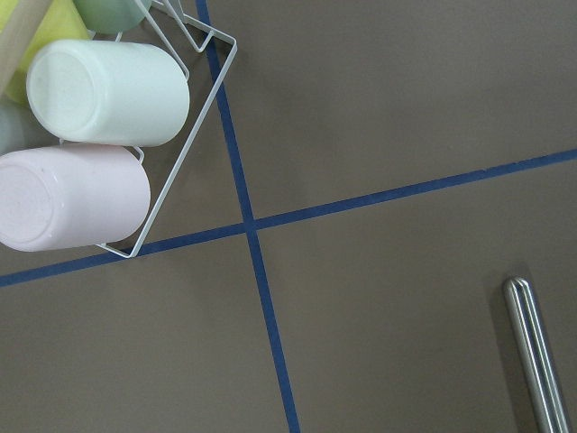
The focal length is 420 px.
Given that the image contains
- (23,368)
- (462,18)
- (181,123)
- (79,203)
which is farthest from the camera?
(462,18)

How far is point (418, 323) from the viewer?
1.303 ft

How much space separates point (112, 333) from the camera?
1.262 ft

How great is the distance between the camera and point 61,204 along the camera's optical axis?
23.4cm

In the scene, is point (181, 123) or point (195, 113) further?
point (195, 113)

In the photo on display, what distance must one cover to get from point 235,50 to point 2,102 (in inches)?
8.34

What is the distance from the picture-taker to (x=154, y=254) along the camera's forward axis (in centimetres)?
39.1

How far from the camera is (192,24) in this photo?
40.3cm

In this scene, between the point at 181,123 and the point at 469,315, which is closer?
the point at 181,123

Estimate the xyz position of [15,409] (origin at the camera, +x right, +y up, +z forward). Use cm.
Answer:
(-24.8, -17.3, 37.8)

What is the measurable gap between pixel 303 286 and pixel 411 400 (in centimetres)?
14.7

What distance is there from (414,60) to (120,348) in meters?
0.391

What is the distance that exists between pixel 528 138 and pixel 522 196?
0.058 meters

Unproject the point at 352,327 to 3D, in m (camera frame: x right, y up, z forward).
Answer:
(0.060, -0.102, 0.394)

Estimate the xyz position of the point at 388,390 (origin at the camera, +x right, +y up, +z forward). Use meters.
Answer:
(0.093, -0.160, 0.393)

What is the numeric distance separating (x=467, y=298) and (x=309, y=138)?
0.215 meters

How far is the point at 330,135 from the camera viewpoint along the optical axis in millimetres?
404

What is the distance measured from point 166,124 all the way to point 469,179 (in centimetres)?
28.5

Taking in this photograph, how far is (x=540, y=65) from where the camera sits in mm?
416

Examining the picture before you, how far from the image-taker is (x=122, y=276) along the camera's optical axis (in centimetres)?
38.8

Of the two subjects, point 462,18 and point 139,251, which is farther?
point 462,18

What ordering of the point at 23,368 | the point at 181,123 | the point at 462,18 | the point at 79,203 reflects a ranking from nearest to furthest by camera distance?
1. the point at 79,203
2. the point at 181,123
3. the point at 23,368
4. the point at 462,18

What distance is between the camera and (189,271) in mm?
391
